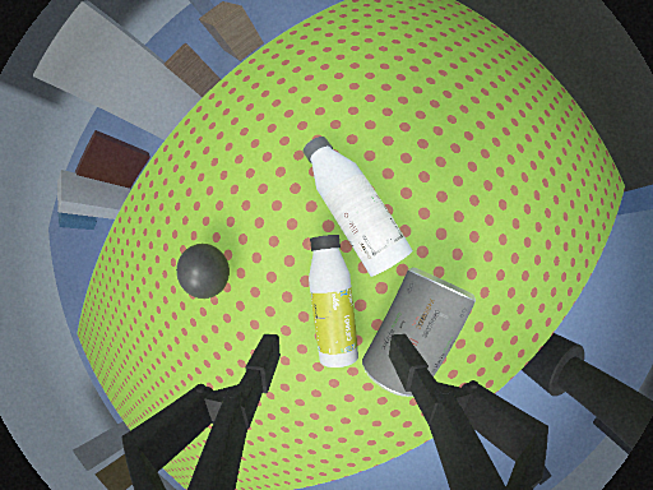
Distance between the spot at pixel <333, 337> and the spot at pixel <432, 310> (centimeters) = 9.7
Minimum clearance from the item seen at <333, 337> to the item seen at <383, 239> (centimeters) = 0.6
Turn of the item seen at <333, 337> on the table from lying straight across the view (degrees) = 83
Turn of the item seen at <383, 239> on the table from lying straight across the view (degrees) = 58
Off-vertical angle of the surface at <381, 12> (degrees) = 90
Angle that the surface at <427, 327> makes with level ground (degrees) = 13
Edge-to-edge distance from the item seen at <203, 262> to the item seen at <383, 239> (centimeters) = 13.1
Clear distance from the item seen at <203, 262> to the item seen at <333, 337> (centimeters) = 9.7
